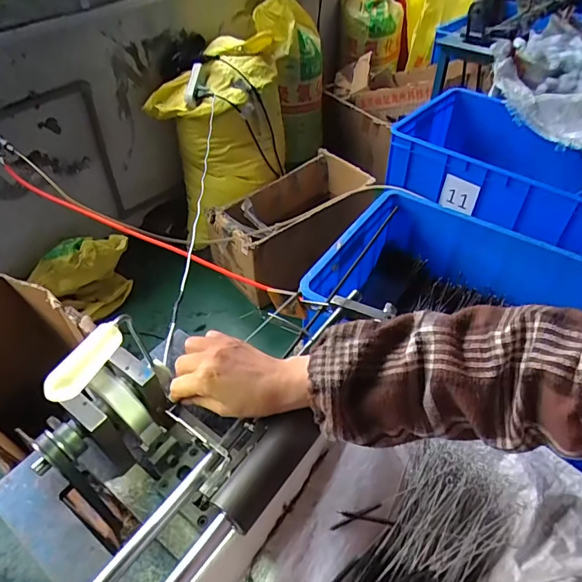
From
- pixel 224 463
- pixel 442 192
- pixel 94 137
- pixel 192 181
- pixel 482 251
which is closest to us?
pixel 224 463

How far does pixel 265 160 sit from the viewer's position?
156.3 cm

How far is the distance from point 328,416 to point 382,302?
68.7 cm

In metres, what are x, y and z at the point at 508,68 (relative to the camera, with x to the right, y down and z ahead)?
(0.661, -0.676, 1.354)

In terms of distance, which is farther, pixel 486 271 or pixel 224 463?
pixel 486 271

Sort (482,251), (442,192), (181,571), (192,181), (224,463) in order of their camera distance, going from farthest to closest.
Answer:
(192,181), (442,192), (482,251), (224,463), (181,571)

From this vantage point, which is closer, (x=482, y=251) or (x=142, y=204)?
(x=482, y=251)

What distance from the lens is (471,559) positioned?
447 millimetres

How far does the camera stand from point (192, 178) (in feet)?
5.317

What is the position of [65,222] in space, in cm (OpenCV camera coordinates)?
(-69.4, -21.0, 136.8)

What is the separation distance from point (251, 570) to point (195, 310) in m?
1.110

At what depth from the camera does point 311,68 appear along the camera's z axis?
1662mm

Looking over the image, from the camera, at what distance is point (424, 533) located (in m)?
0.461

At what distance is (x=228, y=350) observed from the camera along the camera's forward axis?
1.516 feet

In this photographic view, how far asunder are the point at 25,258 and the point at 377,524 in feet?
4.339

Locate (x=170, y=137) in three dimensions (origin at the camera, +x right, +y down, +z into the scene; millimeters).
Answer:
(-421, -538, 1558)

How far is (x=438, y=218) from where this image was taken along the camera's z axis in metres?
1.013

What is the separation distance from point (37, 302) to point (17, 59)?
2.189 ft

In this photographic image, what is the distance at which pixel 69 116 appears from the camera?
1.316 metres

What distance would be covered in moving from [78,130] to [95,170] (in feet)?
0.451

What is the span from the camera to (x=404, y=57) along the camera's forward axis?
2047 millimetres

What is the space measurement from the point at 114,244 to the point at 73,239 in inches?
4.69

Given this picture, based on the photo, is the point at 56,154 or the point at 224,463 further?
the point at 56,154
